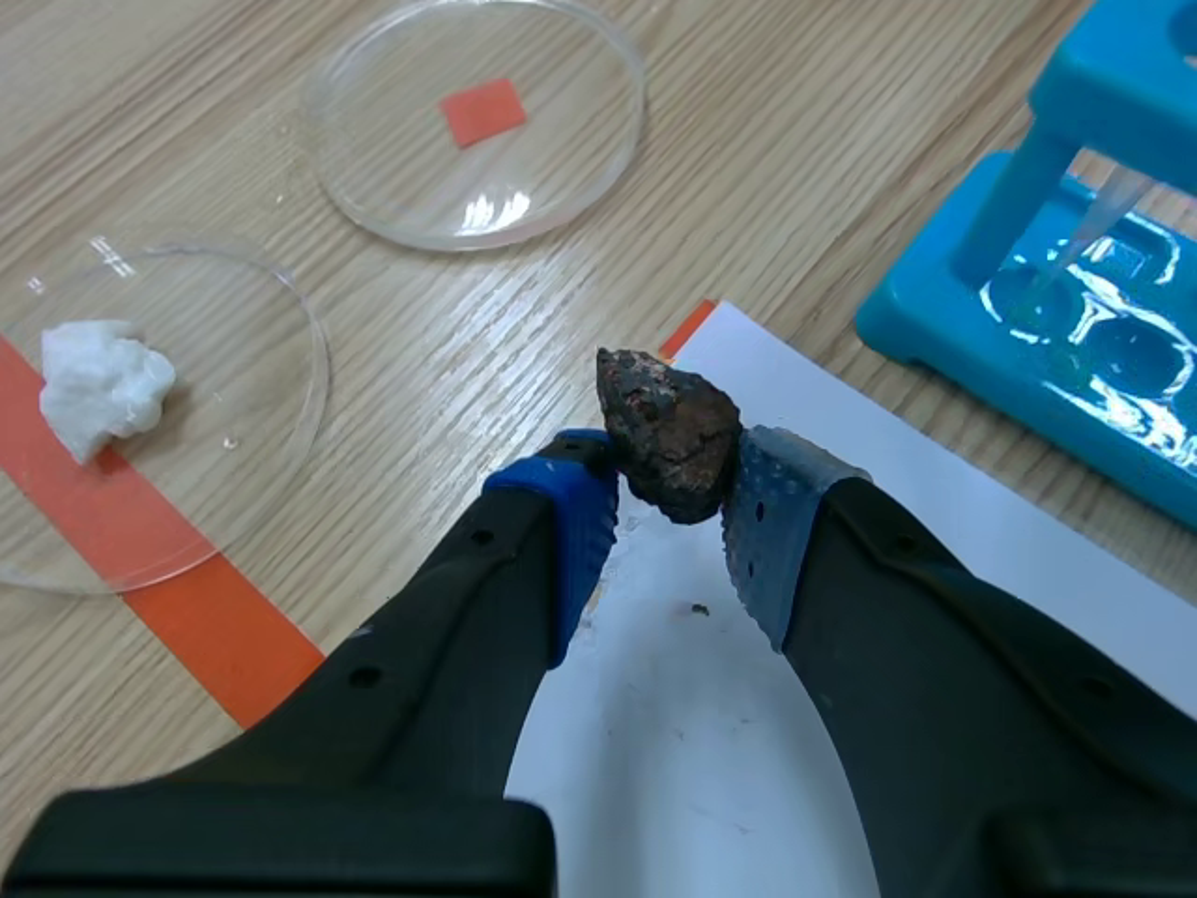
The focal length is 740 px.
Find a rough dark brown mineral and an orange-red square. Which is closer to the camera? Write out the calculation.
Rough dark brown mineral: pixel (676, 429), depth ≈ 11.5 cm
Orange-red square: pixel (483, 111), depth ≈ 20.1 cm
Comparison: 11.5 < 20.1
Closer: rough dark brown mineral
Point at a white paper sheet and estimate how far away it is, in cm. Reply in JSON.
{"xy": [676, 756], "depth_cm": 13.5}
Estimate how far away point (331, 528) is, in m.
0.158
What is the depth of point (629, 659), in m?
0.143
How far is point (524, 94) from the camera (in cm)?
20.2
